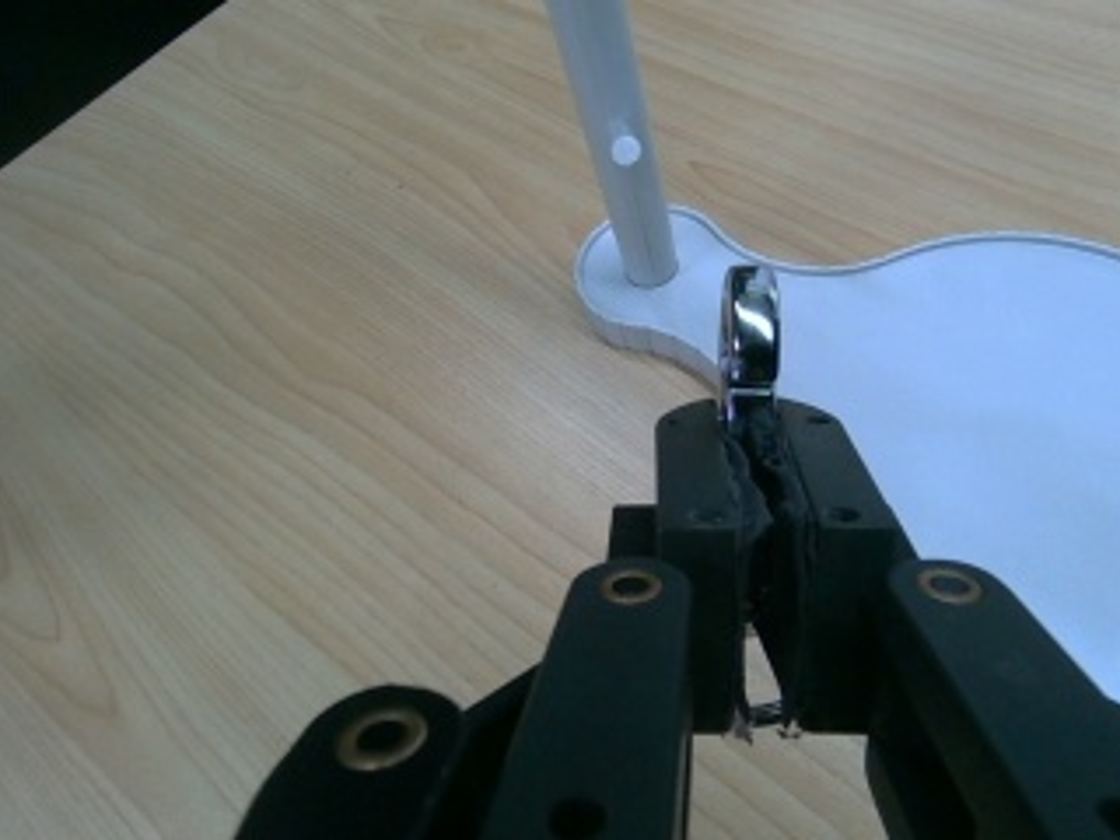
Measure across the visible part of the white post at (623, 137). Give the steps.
Physical size ≈ 1.8 cm
Edge pixels: (590, 147), (648, 130)
Size in the image = √((648 - 590)² + (147 - 130)²) = 60 px
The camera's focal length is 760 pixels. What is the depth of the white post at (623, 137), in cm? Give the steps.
Depth = focal length · physical size / size in the image = 760 · 1.8 / 60 = 22.8 cm
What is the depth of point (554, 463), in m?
0.266
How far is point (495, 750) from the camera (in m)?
0.063
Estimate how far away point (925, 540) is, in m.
0.221
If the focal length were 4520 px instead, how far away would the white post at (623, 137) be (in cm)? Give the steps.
Depth = focal length · physical size / size in the image = 4520 · 1.8 / 60 = 135.6 cm
